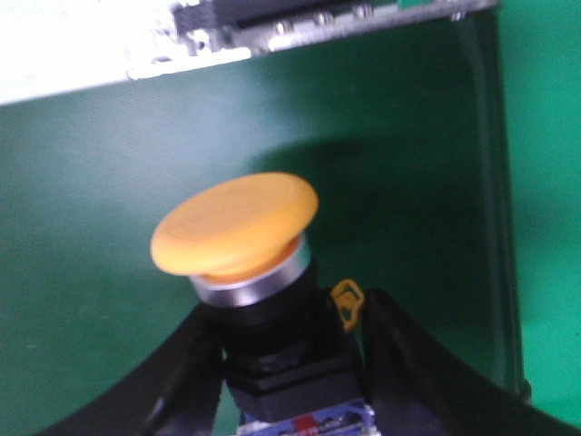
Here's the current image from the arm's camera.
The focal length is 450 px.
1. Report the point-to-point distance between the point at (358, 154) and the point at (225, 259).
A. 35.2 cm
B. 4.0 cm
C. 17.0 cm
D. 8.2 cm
D
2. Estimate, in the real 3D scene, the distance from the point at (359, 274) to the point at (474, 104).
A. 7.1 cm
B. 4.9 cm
A
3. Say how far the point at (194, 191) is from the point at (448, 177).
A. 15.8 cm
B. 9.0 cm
B
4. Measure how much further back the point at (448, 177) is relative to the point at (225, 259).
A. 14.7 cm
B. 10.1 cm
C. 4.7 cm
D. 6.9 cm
D
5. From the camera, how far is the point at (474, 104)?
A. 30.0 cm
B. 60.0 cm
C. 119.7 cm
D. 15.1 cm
D
